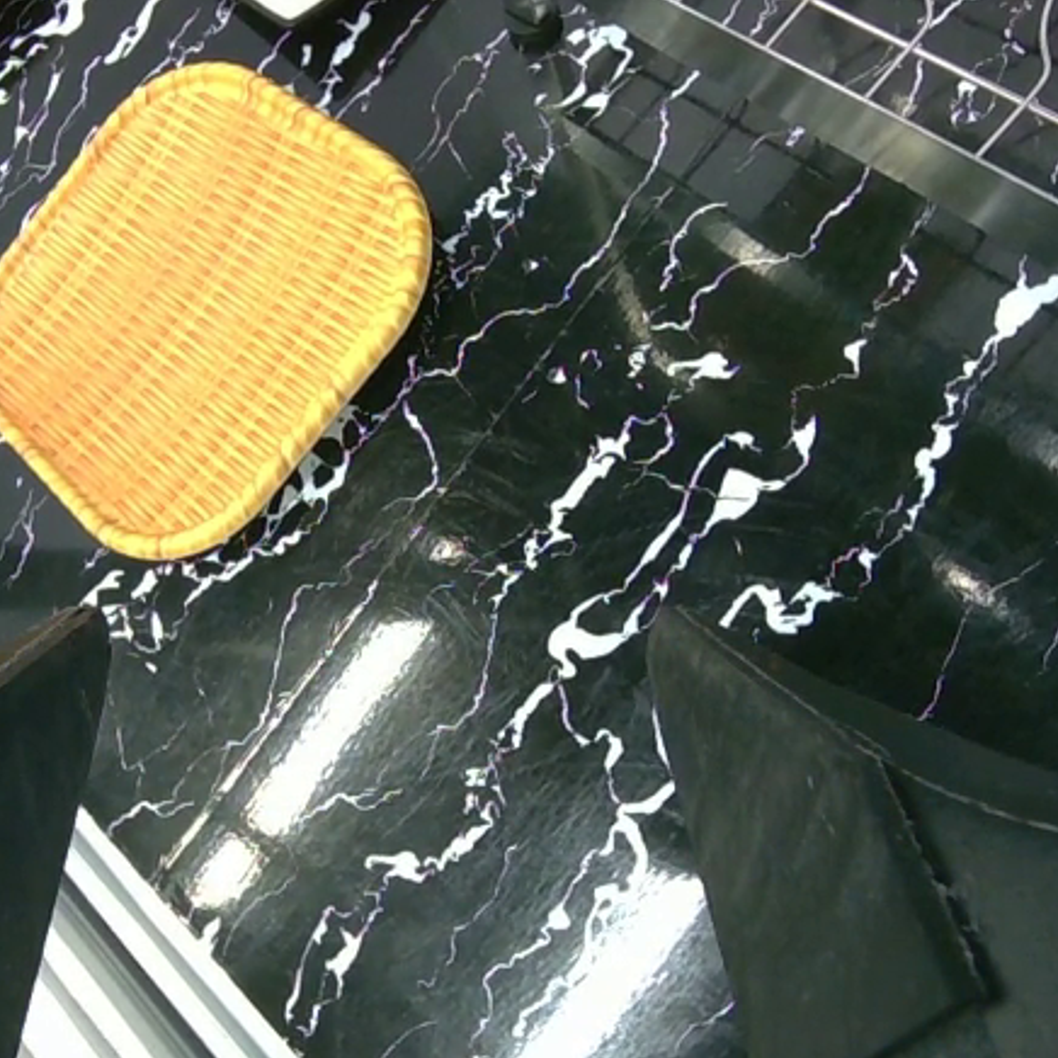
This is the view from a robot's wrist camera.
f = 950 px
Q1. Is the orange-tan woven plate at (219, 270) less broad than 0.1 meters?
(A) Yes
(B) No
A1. (B)

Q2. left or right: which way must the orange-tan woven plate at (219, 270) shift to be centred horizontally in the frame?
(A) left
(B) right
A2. (B)

